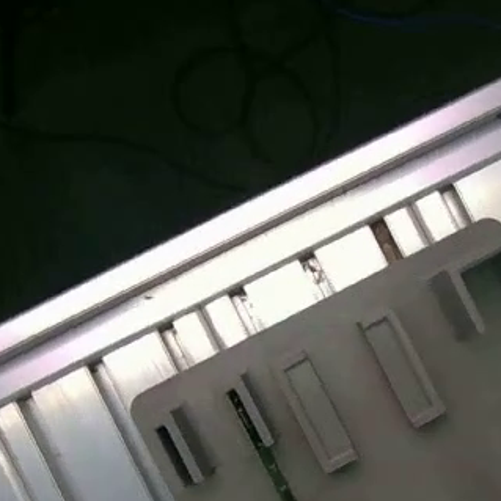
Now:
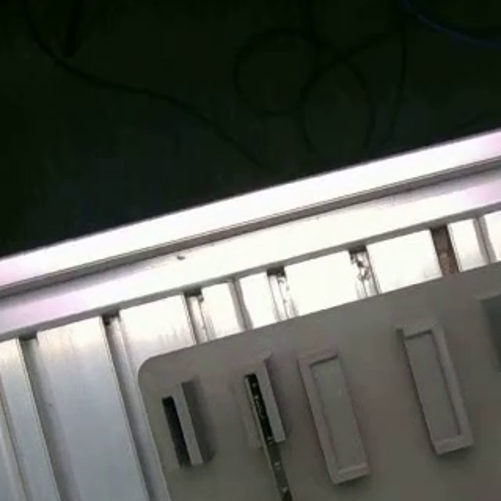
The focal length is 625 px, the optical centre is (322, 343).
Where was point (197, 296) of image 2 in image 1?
[170, 329]
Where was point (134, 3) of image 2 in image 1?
[63, 55]
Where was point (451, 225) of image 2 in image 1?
[387, 217]
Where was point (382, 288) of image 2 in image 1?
[336, 287]
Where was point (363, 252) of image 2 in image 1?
[313, 257]
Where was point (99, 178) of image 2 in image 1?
[65, 229]
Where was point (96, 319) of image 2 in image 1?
[82, 369]
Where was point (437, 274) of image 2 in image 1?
[383, 264]
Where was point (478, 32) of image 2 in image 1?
[400, 14]
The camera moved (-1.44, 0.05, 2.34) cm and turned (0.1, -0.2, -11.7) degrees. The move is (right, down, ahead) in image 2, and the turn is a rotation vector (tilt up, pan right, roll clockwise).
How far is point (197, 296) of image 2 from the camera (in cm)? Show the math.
Same point in image 1: (170, 329)
Lens distortion: small
With the camera's turn undone = (170, 329) rotated by (-0.1, 0.2, 11.7) degrees = (178, 300)
Parallax in x = 178 - 197 = -19 px
Pixels from centre = 178 - 322 = -144 px
Depth = (focal length * move right - pixels from centre * move ahead) / parallax = (625 * (-1.44) - (-144) * 2.34) / (-19) = (-900 - (-336.96)) / (-19) = -563.04 / (-19) = 29.6 cm
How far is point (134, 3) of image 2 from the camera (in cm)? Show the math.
Same point in image 1: (63, 55)
Lens distortion: small
With the camera's turn undone = (63, 55) rotated by (-0.1, 0.2, 11.7) degrees = (129, 10)
Parallax in y = 10 - 3 = 7 px, too small to triangulate
Depth by eye: about 111.3 cm
